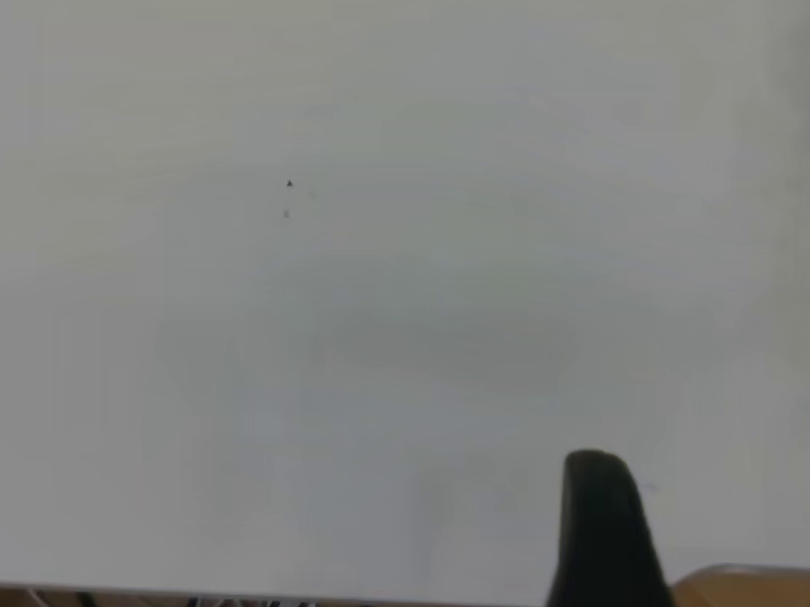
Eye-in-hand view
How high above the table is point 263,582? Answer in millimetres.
0 mm

